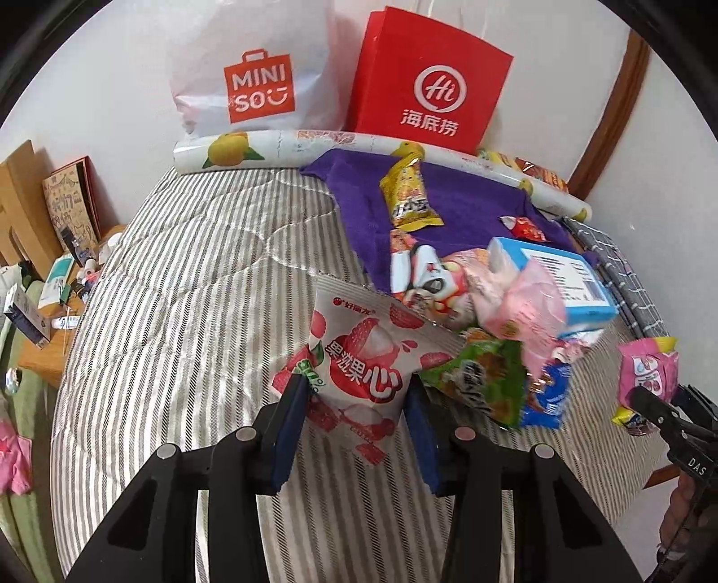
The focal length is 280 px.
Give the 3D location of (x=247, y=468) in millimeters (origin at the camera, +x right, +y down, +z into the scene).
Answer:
(-30, 43, 64)

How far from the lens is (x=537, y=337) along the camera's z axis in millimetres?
130

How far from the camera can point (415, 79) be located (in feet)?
0.95

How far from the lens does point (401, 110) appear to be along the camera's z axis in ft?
1.10

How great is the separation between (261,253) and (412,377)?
0.582ft

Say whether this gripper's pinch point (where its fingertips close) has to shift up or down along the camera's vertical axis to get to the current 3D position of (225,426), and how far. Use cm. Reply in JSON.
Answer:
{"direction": "down", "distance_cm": 3.0}

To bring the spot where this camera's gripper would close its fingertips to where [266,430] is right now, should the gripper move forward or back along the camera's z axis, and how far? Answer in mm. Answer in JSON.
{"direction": "back", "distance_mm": 51}

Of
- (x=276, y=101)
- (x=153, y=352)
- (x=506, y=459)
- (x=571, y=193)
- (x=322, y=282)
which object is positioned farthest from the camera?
(x=571, y=193)

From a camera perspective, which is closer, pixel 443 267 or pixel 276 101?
pixel 443 267

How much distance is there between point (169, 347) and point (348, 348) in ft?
0.43

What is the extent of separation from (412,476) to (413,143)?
393 mm

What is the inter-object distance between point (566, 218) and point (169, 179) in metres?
0.67

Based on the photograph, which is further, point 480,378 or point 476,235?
point 476,235

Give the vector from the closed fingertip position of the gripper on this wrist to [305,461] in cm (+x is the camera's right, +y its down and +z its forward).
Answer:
(-2.6, 4.6, 0.2)

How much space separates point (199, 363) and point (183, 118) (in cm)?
35.1

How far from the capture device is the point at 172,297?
0.18m

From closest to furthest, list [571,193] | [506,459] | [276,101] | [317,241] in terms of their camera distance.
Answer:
1. [506,459]
2. [317,241]
3. [276,101]
4. [571,193]

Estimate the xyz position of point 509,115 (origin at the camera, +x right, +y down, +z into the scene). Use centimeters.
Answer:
(34.7, -44.1, 42.5)

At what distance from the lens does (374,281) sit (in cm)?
20.7

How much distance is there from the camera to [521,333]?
130 mm

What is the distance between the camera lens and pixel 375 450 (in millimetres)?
111

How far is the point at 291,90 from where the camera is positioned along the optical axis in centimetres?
26.4

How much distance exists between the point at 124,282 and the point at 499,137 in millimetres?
719

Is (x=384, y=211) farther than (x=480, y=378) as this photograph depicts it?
Yes

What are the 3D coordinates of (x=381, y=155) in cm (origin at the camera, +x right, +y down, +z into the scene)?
(3.7, -21.4, 33.4)

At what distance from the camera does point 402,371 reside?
4.29 inches

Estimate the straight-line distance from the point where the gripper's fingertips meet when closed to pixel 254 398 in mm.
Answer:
64
